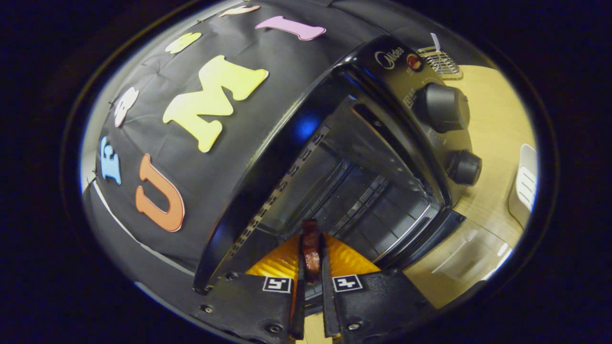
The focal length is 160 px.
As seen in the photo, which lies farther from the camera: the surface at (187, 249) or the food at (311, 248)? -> the surface at (187, 249)
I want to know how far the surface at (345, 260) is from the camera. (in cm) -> 8.3 centimeters
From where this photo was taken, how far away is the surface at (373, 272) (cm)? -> 6.0 centimeters
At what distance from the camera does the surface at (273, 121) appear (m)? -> 0.425 meters
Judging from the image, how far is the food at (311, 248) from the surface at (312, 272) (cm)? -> 2.0 centimeters
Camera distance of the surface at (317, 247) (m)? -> 0.098 meters
